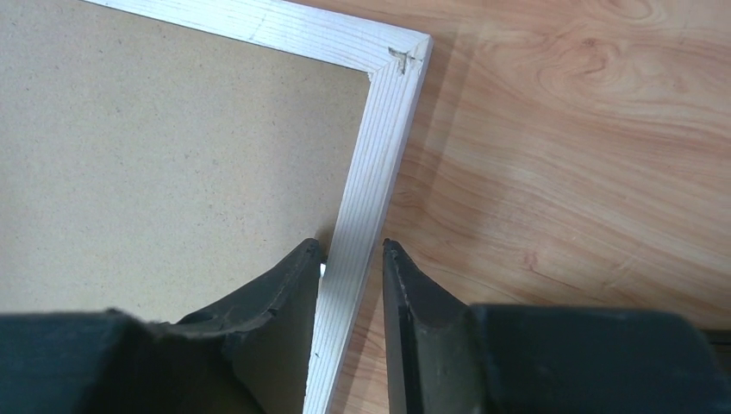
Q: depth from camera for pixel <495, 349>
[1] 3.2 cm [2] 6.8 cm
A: [1]
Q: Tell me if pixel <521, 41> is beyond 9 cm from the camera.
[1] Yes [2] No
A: [1]
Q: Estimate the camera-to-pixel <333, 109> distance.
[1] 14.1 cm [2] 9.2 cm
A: [1]
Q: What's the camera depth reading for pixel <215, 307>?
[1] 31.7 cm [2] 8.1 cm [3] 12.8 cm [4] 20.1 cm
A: [2]
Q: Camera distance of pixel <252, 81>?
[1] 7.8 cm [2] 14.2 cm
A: [2]
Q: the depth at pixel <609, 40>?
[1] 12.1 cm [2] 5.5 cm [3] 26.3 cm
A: [1]
